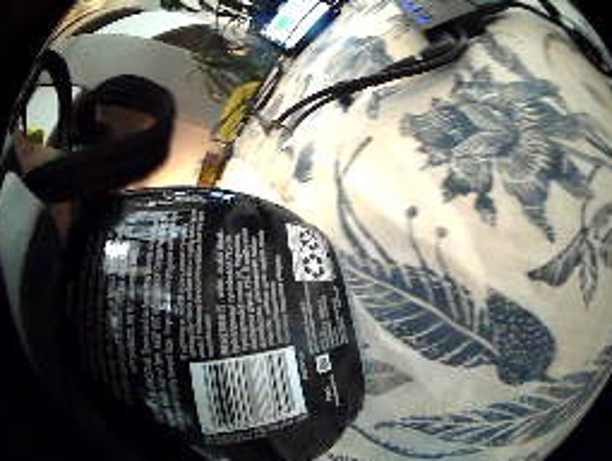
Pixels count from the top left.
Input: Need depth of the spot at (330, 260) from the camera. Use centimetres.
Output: 8.9 centimetres
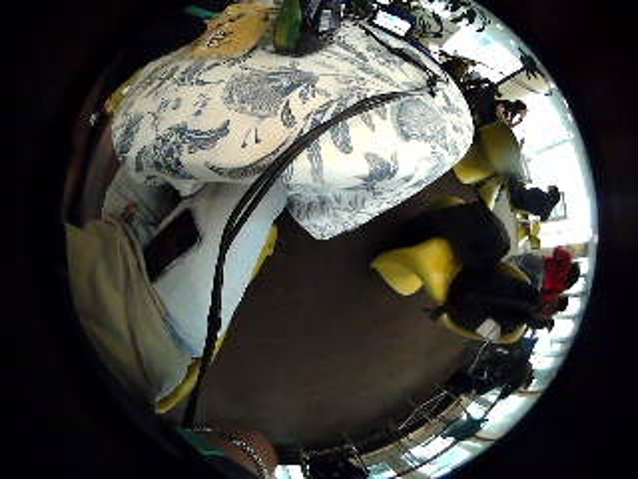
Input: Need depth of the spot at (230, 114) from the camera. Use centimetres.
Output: 8.6 centimetres
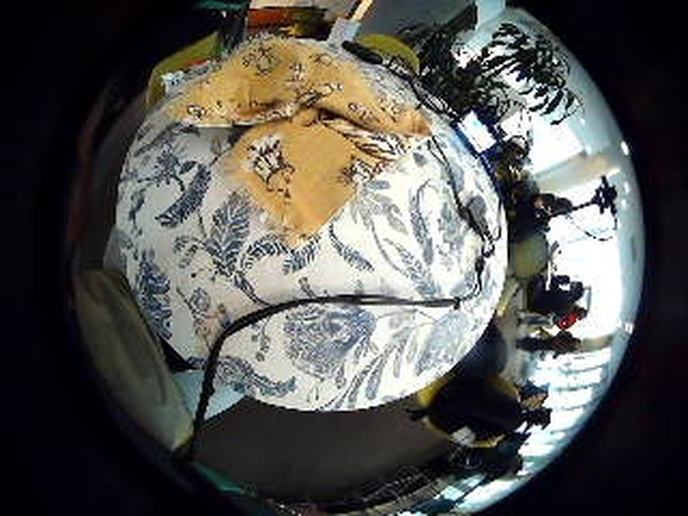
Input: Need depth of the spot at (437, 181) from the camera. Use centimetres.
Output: 24.0 centimetres
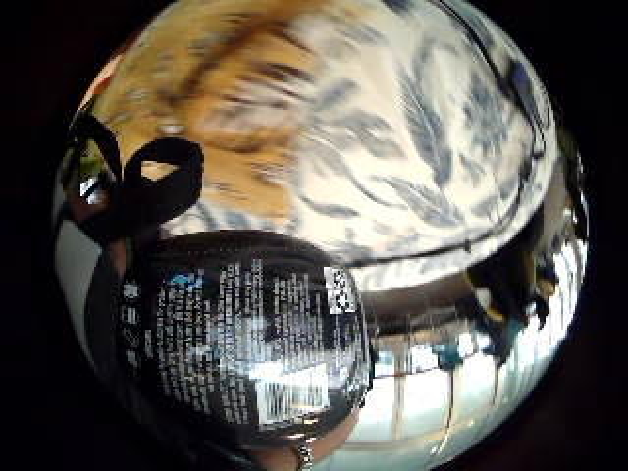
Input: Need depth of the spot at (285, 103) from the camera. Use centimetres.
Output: 8.6 centimetres
